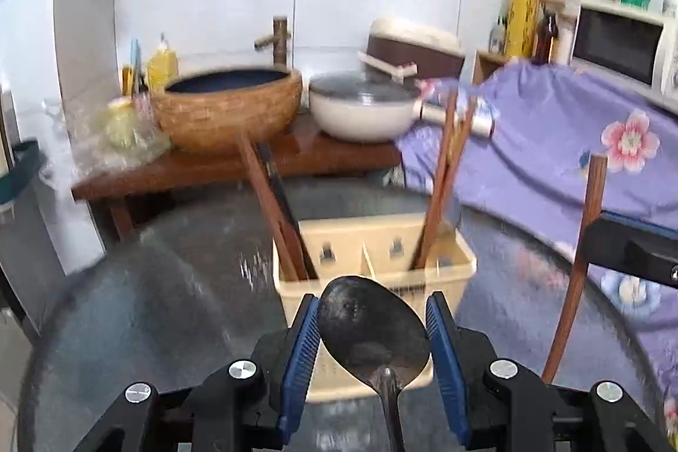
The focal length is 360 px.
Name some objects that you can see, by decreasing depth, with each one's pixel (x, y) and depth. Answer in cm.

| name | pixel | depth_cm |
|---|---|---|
| brown rice cooker | [437, 53] | 97.0 |
| white cooking pan | [366, 107] | 77.4 |
| brown round basin | [205, 112] | 67.7 |
| beige plastic utensil holder | [381, 249] | 30.6 |

